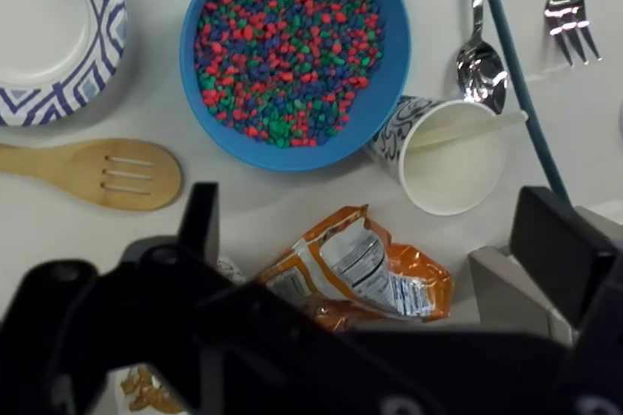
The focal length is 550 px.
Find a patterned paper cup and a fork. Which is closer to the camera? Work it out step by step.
Patterned paper cup: at (446, 174), depth ≈ 42.9 cm
Fork: at (566, 16), depth ≈ 51.1 cm
Compare the depths: 42.9 < 51.1
Closer: patterned paper cup
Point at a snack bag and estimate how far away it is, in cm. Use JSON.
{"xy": [359, 278], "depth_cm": 46.3}
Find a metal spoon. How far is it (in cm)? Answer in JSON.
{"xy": [483, 76], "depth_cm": 49.9}
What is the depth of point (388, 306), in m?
0.468
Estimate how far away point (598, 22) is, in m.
0.526
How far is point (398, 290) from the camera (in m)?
0.478
